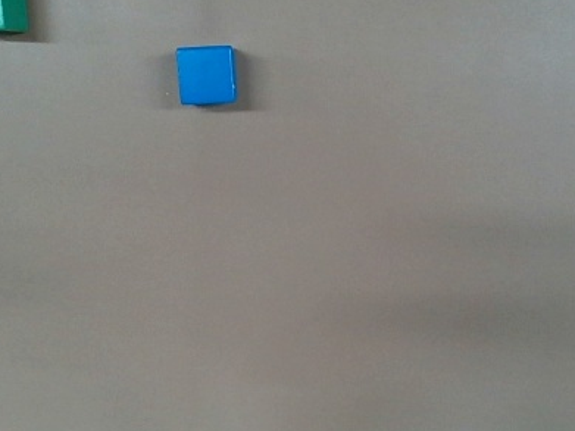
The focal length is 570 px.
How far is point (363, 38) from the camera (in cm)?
54.1
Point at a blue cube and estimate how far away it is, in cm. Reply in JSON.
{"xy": [205, 66], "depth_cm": 49.7}
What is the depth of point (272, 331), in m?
0.636
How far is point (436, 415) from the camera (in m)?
0.666
